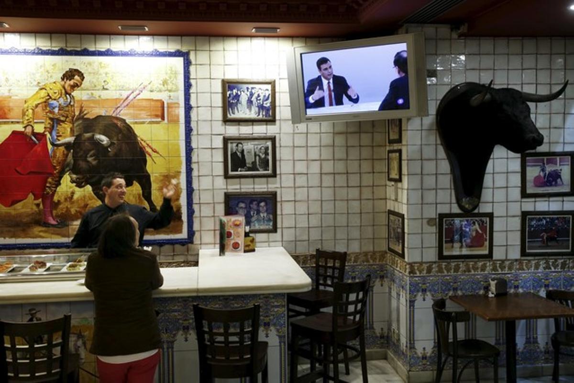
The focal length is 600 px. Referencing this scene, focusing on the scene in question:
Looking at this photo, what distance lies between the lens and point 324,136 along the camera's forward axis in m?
6.02

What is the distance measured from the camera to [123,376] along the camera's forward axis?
3.66 meters

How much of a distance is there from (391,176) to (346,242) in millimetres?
806

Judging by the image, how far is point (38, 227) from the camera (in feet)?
18.5

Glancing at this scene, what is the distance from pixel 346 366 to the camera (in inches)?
221

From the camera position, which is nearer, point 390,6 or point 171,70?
point 390,6

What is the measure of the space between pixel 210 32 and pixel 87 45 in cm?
115

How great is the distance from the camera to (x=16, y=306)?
13.5 ft

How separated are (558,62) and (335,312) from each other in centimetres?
325

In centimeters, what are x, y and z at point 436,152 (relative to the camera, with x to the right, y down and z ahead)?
(137, -35, 550)

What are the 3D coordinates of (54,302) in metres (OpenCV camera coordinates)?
(-1.60, 0.77, 4.15)

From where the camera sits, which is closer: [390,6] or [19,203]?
[390,6]

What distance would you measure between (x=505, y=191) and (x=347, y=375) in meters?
2.27

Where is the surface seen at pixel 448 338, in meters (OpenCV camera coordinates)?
(1.46, 1.32, 5.41)

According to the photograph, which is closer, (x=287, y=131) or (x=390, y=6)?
(x=390, y=6)

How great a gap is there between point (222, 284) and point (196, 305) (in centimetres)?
40

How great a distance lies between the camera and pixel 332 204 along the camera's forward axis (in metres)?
6.07

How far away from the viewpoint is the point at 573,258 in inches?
224

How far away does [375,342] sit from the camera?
6152 millimetres

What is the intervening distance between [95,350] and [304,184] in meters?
2.94

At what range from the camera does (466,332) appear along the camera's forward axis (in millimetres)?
5645
